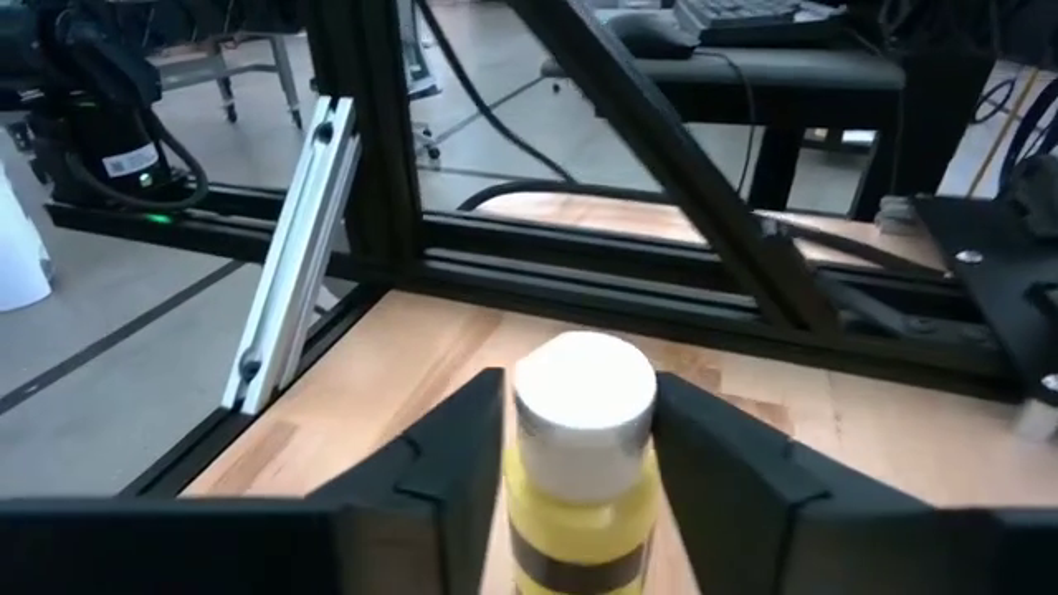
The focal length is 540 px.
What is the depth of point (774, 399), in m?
0.233
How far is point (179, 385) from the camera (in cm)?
140.0
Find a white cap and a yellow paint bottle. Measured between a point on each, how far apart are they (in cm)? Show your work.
White cap: pixel (586, 380), depth ≈ 10.2 cm
Yellow paint bottle: pixel (582, 480), depth ≈ 9.8 cm
Offset in the image plane ≈ 1.8 cm
Depth offset = 10.2 - 9.8 = 0.4 cm
Distance = sqrt(offset in the image plane^2 + depth offset^2) = sqrt(1.8^2 + 0.4^2) = 1.8 cm
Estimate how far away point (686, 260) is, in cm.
30.2
